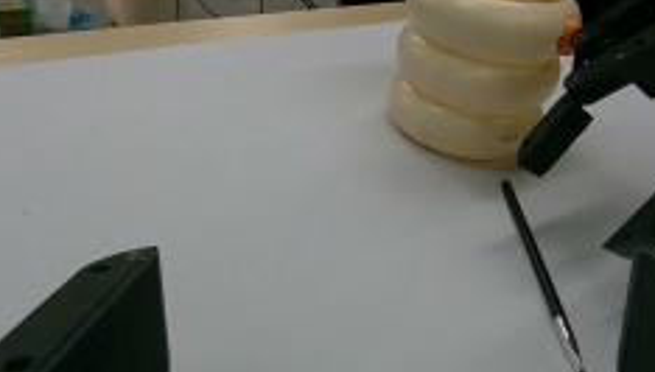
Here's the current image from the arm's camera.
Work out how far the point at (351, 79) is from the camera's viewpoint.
18.6 inches

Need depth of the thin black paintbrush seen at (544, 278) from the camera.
11.7 inches

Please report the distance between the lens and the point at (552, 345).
10.5 inches

